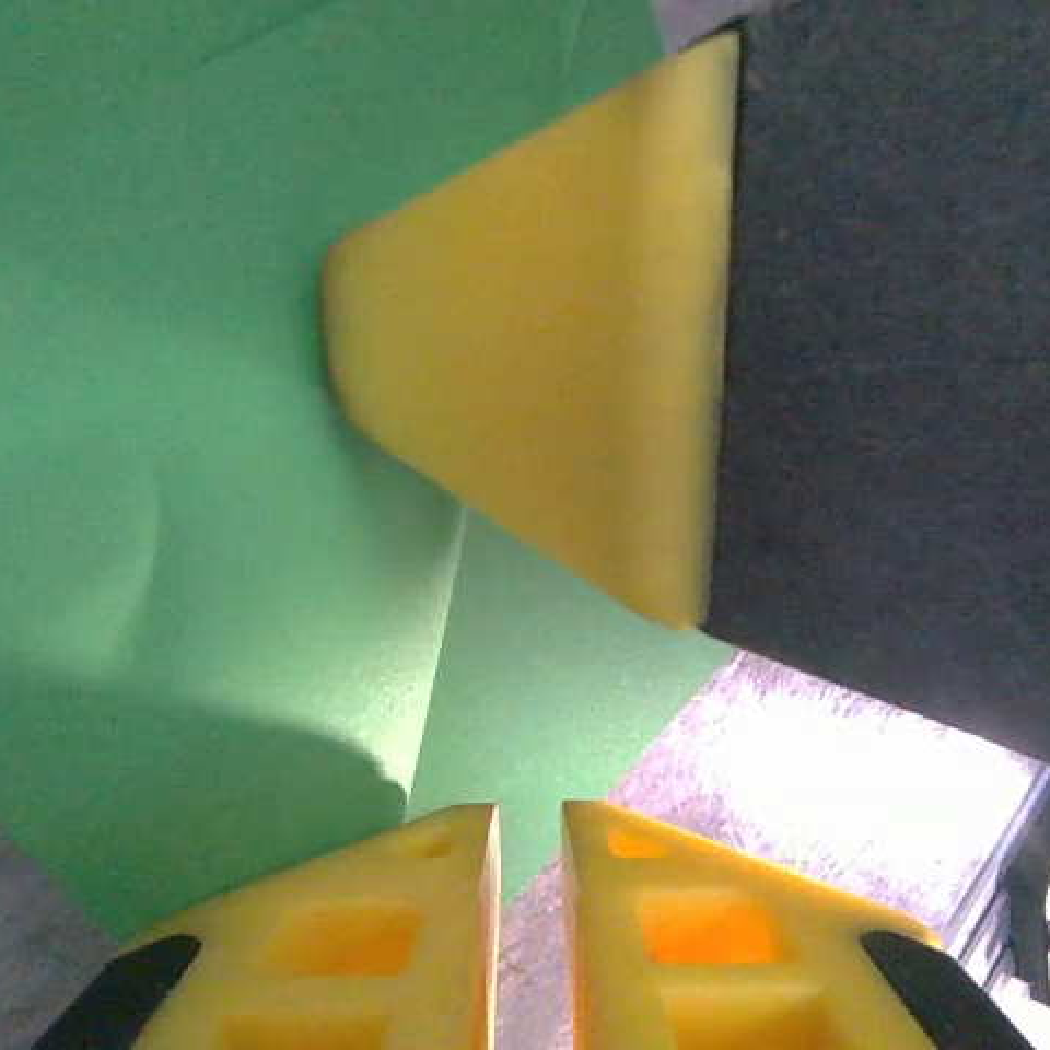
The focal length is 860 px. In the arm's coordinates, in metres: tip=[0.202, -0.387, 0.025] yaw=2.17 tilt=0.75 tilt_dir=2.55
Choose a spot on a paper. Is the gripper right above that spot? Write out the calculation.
Paper: pixel (88, 440)
Spot straight below the gripper: (468, 812)
Offset right in the image ≈ -0.037 m
Offset up in the image ≈ 0.046 m
Image right, in the arm's axes = (cos(yaw), sin(yaw)) = (cos(2.17), sin(2.17)) = (-0.564, 0.826)
Image up, in the arm's axes = (-sin(yaw), cos(yaw)) = (-0.826, -0.564)
Move = offset right × image right + offset up × image up = -0.037 × (-0.564, 0.826) + 0.046 × (-0.826, -0.564) = (-0.017, -0.057) m
Goal = tip + move = (0.202, -0.387) + (-0.017, -0.057) = (0.185, -0.444) m
Length of the move = √((-0.017)² + (-0.057)²) = 0.059 m
Lined up (within 0.02 m)? 0.059 ≥ 0.02, so no
